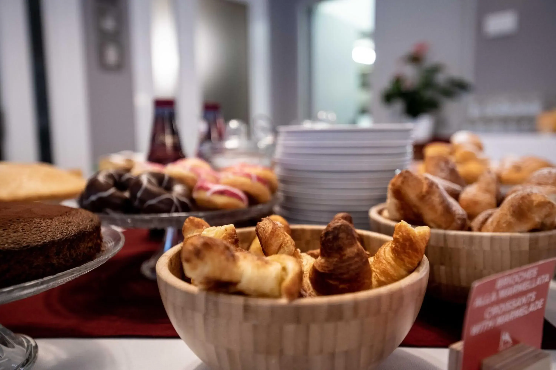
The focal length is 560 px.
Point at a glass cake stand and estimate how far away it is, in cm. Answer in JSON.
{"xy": [178, 223], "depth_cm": 75.0}
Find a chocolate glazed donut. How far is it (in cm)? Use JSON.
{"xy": [159, 194], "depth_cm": 76.5}
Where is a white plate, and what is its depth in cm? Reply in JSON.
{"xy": [342, 157], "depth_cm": 88.4}
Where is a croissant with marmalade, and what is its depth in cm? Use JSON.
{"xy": [239, 269], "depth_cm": 46.3}
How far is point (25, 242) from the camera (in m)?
0.566
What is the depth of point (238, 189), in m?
0.829
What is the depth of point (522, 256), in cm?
60.1
